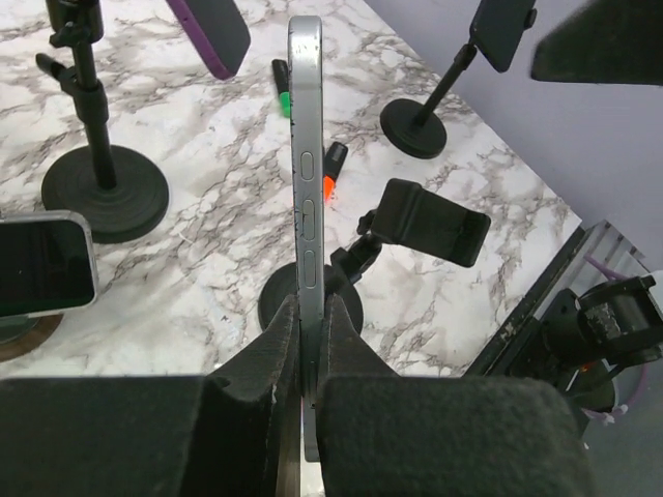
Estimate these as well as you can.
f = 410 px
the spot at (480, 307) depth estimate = 52.1 cm.
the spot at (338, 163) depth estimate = 52.8 cm.
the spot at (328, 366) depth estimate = 8.3 cm.
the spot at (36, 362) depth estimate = 32.3 cm.
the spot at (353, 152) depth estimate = 56.9 cm.
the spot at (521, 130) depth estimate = 72.4 cm.
